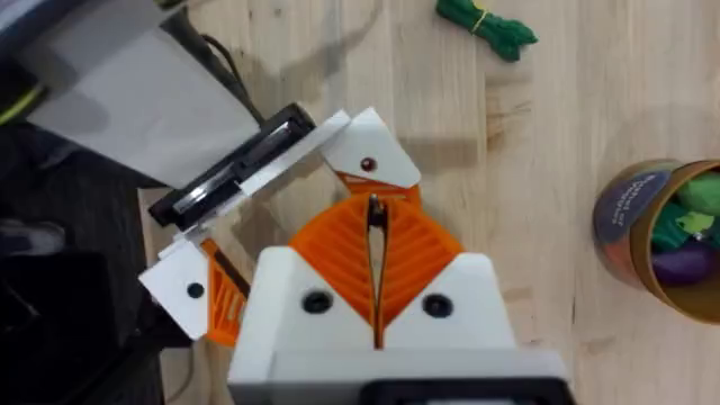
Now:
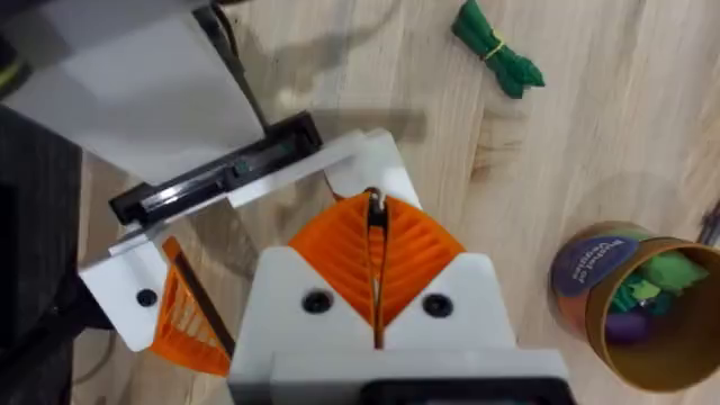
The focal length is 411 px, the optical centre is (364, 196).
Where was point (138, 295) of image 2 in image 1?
[189, 289]
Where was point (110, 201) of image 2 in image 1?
[149, 210]
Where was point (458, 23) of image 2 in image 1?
[440, 3]
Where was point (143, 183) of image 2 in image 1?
[173, 190]
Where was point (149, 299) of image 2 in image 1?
[197, 292]
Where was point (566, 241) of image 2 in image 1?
[602, 188]
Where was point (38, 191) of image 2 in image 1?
[120, 253]
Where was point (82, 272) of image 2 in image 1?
[141, 276]
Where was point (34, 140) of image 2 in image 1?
[109, 208]
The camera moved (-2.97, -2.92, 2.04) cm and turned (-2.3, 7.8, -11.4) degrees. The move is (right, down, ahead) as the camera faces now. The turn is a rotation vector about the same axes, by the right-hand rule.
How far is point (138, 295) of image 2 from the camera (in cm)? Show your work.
Same point in image 1: (189, 289)
Lens distortion: small
Corrected for the turn = (189, 289) rotated by (2.3, -7.8, 11.4) degrees = (105, 234)
Parallax in y = 234 - 295 = -61 px
Pixels from centre = 234 - 196 = 38 px
Depth = (focal length × move down - pixels from centre × move ahead) / parallax = (411 × (-2.92) - 38 × 2.04) / (-61) = (-1200.12 - 77.52) / (-61) = -1277.64 / (-61) = 20.9 cm
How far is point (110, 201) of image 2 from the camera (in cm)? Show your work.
Same point in image 1: (149, 210)
Lens distortion: small
Corrected for the turn = (149, 210) rotated by (2.3, -7.8, 11.4) degrees = (75, 142)
Parallax in y = 142 - 201 = -59 px
Pixels from centre = 142 - 196 = -54 px
Depth = (focal length × move down - pixels from centre × move ahead) / parallax = (411 × (-2.92) - (-54) × 2.04) / (-59) = (-1200.12 - (-110.16)) / (-59) = -1089.96 / (-59) = 18.5 cm
